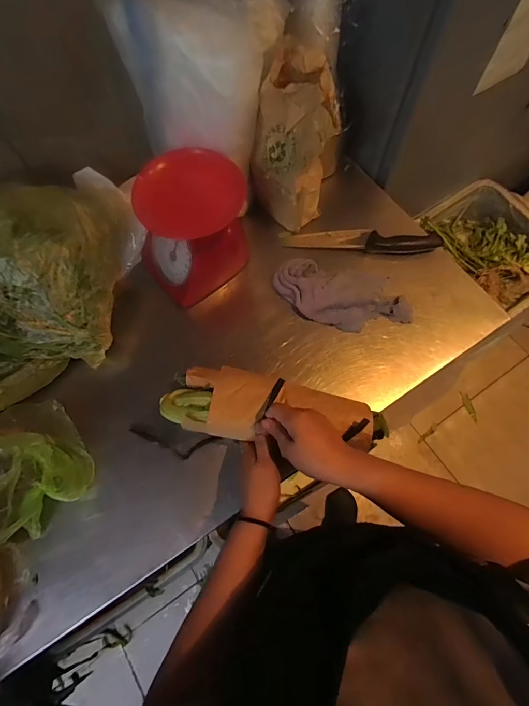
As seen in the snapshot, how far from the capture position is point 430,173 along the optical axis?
1245 millimetres

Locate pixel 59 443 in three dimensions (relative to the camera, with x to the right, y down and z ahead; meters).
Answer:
(-0.305, 0.134, 0.514)

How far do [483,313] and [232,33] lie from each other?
0.571m

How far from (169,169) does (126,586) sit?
581 millimetres

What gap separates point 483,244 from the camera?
1.029 meters

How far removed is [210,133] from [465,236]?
88.8 centimetres

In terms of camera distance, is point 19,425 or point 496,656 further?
point 19,425

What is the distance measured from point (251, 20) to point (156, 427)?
0.549 metres

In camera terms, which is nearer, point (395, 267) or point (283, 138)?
point (283, 138)

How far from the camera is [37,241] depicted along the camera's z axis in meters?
0.468

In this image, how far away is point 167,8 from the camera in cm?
40.9

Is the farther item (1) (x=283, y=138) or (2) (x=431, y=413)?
(2) (x=431, y=413)

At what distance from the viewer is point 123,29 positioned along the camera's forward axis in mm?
442

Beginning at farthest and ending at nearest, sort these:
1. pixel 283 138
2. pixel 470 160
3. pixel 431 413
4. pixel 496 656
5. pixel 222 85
pixel 431 413
pixel 470 160
pixel 283 138
pixel 222 85
pixel 496 656

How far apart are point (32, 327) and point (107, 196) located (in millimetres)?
237

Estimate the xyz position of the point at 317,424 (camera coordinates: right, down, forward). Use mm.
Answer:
(61, 84, 402)

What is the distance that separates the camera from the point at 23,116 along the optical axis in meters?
0.503

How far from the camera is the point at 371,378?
0.581 m

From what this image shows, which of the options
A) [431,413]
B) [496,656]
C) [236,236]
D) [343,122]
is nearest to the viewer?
[496,656]

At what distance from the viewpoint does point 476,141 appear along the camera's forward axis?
1.089 metres

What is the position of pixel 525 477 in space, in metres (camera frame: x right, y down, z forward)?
(1.003, 0.479, 1.329)

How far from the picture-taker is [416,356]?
595 mm

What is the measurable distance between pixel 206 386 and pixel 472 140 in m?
1.198
